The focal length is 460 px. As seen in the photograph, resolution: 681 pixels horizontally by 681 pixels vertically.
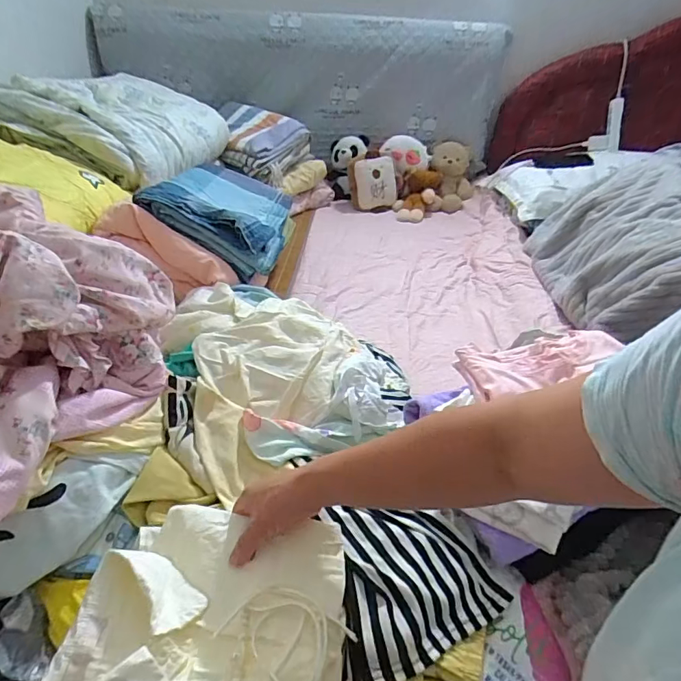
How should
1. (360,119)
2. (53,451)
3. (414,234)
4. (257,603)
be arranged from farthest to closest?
(360,119) → (414,234) → (53,451) → (257,603)

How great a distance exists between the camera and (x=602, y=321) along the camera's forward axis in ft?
2.828

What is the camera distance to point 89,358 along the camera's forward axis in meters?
0.541

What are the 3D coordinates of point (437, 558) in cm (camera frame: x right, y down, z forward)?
(10.8, 24.4, 52.9)

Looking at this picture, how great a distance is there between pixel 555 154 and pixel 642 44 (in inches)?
20.34

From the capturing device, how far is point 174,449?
0.615 meters

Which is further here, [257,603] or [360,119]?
[360,119]

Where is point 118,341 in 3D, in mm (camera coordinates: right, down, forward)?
(-285, 1, 583)

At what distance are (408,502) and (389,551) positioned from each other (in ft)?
0.369

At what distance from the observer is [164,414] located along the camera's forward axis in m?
0.619

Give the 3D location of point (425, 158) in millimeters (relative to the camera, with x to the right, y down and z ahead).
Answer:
(328, -712, 1802)

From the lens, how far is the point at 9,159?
82.5 centimetres

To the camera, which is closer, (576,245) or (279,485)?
(279,485)

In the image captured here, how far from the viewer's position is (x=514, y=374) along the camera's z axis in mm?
656

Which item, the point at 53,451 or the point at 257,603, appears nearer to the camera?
the point at 257,603

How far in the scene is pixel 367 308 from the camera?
111.3 cm

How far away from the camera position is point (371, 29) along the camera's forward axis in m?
1.644

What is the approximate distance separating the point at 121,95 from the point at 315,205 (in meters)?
0.692

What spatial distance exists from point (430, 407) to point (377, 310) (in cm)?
49.6

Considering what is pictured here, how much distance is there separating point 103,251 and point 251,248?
0.382 m

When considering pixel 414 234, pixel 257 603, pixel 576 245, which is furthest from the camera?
pixel 414 234

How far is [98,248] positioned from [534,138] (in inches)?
66.50

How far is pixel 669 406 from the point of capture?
0.251m
